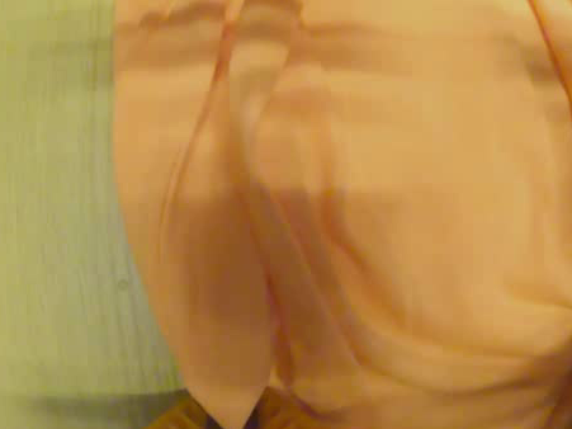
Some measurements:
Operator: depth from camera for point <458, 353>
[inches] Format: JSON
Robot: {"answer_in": 5.2}
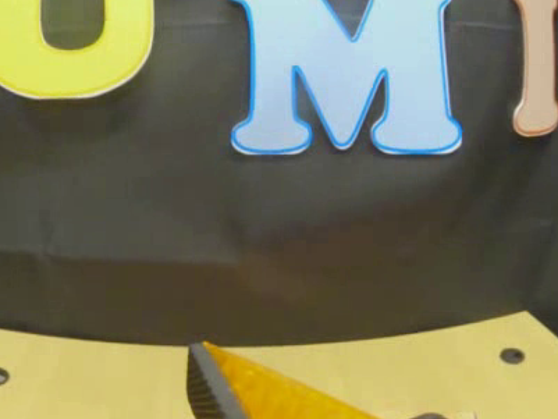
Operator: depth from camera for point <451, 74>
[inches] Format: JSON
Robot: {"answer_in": 30.2}
